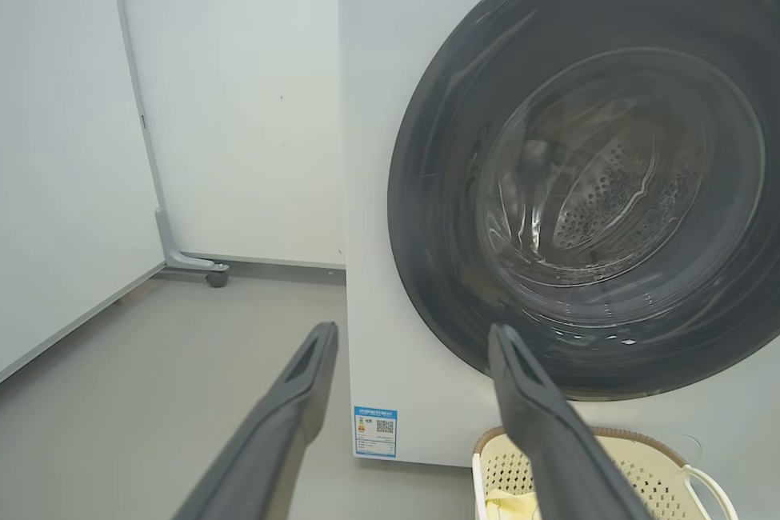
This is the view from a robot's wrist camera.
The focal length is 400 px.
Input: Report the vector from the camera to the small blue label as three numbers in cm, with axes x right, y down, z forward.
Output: -5.3, 21.6, 58.1
